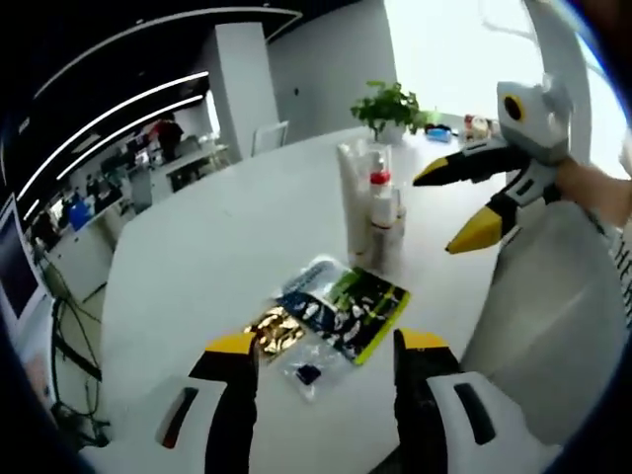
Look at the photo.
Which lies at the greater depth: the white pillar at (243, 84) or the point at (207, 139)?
My answer is the point at (207, 139).

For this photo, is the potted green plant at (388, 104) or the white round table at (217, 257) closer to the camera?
Going with the white round table.

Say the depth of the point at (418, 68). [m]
The camera is 1.551 metres from the point at (418, 68).

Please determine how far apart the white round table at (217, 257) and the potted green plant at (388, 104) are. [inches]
Around 37.8 inches, point to point.

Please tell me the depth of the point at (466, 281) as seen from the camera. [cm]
About 24.8 centimetres from the camera.

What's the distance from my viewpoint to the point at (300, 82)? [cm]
I'd say 259.9 centimetres.

